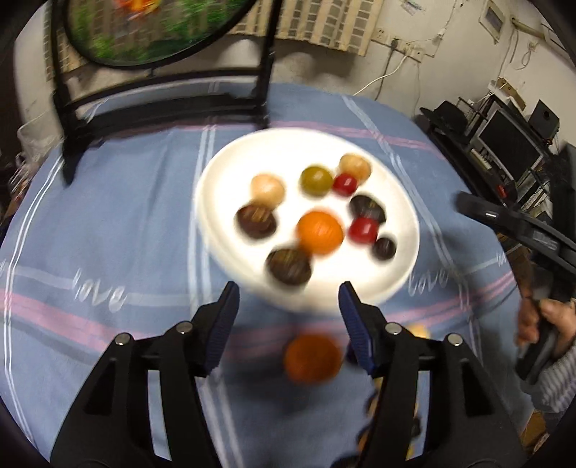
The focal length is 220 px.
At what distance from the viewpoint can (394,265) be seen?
0.22m

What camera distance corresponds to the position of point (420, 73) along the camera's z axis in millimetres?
810

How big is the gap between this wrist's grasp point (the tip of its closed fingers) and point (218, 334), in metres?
0.06

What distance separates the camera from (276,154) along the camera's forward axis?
0.29 meters

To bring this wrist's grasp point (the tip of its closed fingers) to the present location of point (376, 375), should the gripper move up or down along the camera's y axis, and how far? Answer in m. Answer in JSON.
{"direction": "down", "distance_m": 0.019}

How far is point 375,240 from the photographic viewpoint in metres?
0.22

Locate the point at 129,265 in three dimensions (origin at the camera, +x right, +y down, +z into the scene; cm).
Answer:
(-15.8, 3.7, 17.7)

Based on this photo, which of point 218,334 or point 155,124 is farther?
point 155,124

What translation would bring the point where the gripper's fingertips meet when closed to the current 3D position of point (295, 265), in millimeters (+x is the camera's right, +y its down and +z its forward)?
(7, -4, 53)

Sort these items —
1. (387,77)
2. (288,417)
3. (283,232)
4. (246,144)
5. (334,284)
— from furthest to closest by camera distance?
(387,77) > (246,144) > (283,232) > (334,284) > (288,417)

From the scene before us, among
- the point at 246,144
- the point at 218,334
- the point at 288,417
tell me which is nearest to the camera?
the point at 218,334

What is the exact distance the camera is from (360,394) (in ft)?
0.50

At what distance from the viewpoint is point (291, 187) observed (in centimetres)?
27.1

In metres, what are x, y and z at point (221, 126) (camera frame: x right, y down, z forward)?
(-0.112, -0.173, 0.336)

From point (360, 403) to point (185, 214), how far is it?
0.26 meters

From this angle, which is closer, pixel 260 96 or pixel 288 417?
pixel 288 417

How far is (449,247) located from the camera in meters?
0.26

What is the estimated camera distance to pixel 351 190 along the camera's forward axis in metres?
0.26

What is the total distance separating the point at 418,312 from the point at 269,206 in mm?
207

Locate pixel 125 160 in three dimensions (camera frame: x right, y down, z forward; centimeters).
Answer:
(-24.0, -10.0, 25.0)

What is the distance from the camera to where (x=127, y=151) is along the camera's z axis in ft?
0.86

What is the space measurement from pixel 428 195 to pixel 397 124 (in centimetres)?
23.1

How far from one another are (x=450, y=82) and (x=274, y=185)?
1428 millimetres

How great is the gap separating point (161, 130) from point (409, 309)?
17.41 inches

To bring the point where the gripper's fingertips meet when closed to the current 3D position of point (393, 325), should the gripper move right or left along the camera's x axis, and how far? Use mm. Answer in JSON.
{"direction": "right", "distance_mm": 43}

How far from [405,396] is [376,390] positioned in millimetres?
163

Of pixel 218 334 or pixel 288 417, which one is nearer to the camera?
pixel 218 334
